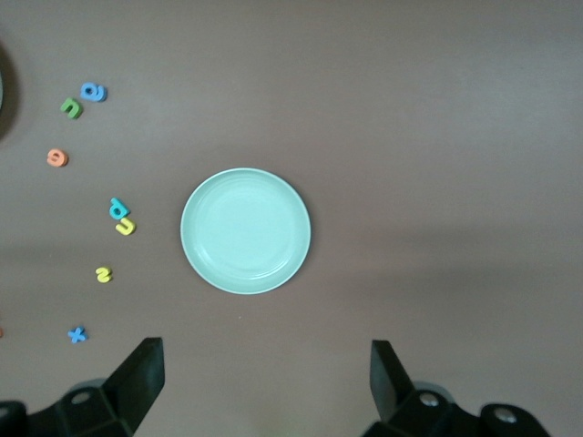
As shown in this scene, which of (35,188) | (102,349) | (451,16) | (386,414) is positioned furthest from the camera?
(102,349)

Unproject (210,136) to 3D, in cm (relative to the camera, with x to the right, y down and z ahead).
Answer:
(-12.7, -12.8, 53.9)

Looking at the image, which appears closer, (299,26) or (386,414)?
(386,414)

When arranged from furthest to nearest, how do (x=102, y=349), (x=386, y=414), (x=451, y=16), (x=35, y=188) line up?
(x=102, y=349) → (x=35, y=188) → (x=451, y=16) → (x=386, y=414)

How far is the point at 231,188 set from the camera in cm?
54.6

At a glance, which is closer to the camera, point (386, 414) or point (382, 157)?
point (386, 414)

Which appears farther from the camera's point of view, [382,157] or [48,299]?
[48,299]

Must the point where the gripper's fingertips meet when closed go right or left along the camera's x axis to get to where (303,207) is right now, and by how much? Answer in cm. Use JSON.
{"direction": "right", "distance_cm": 2.6}

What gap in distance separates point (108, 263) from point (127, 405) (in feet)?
1.716

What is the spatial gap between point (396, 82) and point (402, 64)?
0.027 metres

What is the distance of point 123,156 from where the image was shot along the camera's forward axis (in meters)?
0.546

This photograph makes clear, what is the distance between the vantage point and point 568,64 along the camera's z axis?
51.7cm

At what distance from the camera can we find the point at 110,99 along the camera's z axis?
531 millimetres

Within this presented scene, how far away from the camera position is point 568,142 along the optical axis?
1.759ft

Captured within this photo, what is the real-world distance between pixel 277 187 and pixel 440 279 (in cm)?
30.7

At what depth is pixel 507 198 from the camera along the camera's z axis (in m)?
0.552

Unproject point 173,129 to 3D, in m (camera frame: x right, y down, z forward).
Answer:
(-0.184, -0.138, 0.538)

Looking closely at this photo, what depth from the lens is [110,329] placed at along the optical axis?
1.964 ft

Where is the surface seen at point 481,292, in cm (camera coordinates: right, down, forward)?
(31.0, 12.1, 57.9)

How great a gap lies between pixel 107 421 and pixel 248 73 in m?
0.507

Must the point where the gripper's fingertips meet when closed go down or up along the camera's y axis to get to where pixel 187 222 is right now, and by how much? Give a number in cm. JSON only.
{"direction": "up", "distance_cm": 5.6}

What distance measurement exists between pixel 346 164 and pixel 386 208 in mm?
94

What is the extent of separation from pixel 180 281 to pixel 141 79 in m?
0.321

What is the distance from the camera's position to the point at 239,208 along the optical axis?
554mm

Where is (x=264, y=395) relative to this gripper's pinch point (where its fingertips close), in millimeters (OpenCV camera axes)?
(-41, 250, 454)

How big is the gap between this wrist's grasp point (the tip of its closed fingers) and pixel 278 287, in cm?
42.1

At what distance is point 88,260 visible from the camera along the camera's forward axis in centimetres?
57.7
